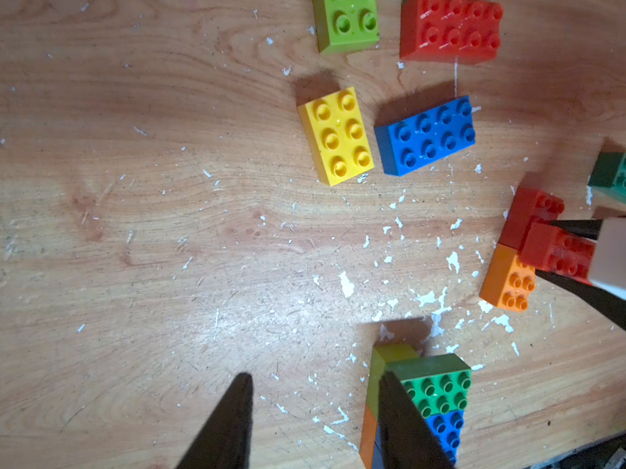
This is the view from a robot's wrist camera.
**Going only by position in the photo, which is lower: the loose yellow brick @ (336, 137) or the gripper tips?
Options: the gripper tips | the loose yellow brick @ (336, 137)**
the gripper tips

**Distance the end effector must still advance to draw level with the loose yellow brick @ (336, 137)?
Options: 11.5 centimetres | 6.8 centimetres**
11.5 centimetres

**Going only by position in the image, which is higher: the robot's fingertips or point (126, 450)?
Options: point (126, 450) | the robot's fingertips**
the robot's fingertips

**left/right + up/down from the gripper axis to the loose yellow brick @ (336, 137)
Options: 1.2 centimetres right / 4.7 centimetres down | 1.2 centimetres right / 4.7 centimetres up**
1.2 centimetres right / 4.7 centimetres up

